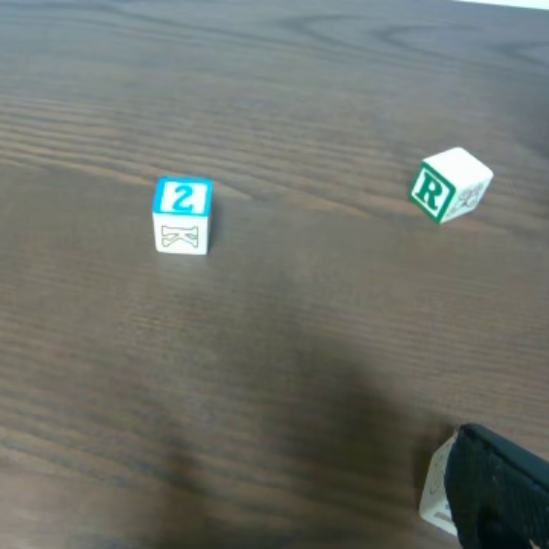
1. Pushing the block at (452,182) from its right side in the image, would it travel toward the edge or the middle of the photo? Answer in JSON.
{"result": "the middle"}
2. Mirror this picture across its horizontal midline: is the cube at (435,508) now right or left of centre? Answer in JSON.
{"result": "right"}
3. If pixels are streamed from the bottom row upward, does the cube at (435,508) arrive after the block at (452,182)? Answer in JSON.
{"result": "no"}
4. To tow the block at (452,182) toward the nearer side edge of the picture, do you pull it left? Answer in JSON.
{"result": "no"}
5. With +z pointing forward from the camera, does the cube at (435,508) have the lesser z coordinate compared with the block at (452,182)? Answer in JSON.
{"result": "yes"}
6. Would the cube at (435,508) need a longer hook than the block at (452,182) to pull it in to the camera? Answer in JSON.
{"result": "no"}
